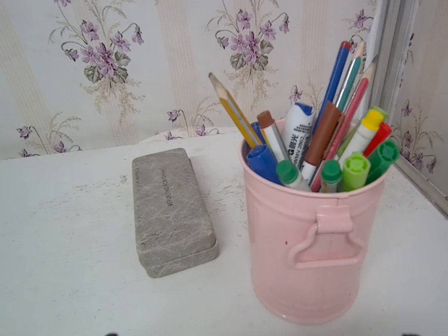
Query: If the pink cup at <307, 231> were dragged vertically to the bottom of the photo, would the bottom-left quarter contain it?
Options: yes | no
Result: no
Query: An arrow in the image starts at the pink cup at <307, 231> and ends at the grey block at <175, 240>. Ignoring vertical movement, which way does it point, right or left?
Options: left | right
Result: left
